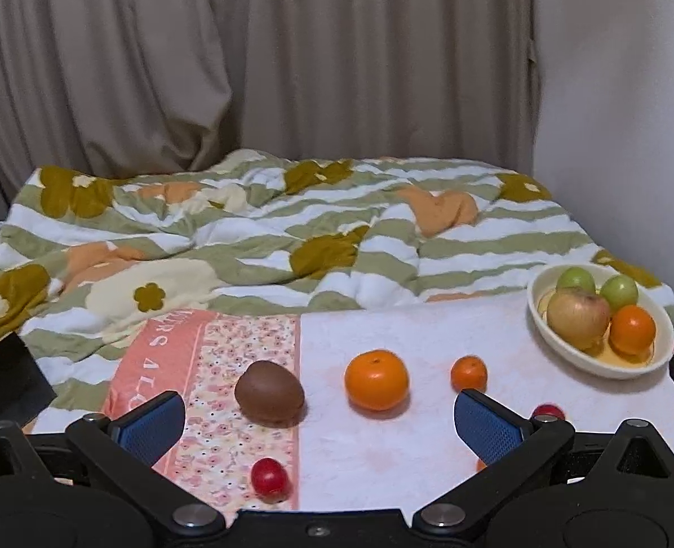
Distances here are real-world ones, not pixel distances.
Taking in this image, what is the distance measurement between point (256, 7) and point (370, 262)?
3.163ft

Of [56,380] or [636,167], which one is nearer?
[56,380]

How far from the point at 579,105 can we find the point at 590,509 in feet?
4.487

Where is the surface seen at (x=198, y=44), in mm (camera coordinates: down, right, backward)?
(-729, -423, -1131)

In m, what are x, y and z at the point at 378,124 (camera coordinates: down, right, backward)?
(-0.541, 0.154, -1.453)

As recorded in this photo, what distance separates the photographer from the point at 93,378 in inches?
25.07

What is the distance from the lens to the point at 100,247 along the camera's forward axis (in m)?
0.891

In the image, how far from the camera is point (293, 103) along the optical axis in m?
1.418

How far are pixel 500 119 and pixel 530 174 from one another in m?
0.241

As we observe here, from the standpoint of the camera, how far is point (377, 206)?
1.087 m

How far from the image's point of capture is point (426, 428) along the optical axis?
34.4 cm

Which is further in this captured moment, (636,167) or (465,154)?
(465,154)

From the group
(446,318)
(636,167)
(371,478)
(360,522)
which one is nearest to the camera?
(360,522)

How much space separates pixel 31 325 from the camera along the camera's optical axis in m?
0.736

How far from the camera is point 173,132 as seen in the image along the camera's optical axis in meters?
1.312

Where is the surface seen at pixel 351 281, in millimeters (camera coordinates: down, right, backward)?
(13, 27, -765)

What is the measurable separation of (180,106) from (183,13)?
1.032 feet

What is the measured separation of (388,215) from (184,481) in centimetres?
75.7

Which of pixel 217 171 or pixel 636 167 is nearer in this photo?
pixel 636 167

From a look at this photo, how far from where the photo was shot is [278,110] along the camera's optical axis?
4.584 ft

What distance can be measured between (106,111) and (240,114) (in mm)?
474

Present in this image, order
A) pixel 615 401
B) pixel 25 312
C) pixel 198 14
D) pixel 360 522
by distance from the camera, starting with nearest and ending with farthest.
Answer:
1. pixel 360 522
2. pixel 615 401
3. pixel 25 312
4. pixel 198 14

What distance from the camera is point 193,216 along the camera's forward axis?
1020 mm
